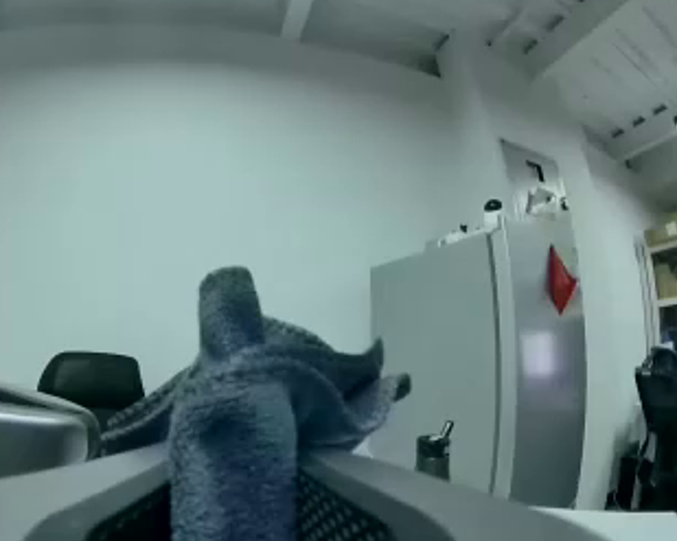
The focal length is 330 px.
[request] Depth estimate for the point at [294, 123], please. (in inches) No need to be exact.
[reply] about 55 in
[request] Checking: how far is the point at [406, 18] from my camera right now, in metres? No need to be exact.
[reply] about 1.66 m
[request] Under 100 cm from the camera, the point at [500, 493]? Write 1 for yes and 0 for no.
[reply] 1
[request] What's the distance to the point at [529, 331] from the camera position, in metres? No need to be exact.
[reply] about 0.80 m
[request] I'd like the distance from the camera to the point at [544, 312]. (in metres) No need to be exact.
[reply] about 0.86 m
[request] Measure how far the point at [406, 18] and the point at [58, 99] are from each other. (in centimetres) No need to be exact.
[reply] about 186 cm
